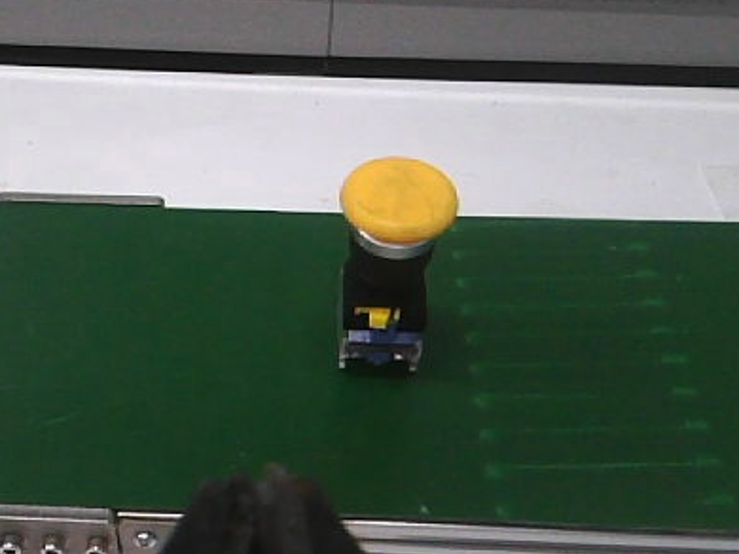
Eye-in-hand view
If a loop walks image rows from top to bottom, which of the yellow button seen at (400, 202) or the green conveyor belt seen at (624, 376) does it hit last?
the green conveyor belt
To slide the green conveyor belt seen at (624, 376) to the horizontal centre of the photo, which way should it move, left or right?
left
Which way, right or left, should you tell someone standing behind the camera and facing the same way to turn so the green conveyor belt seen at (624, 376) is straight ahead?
right
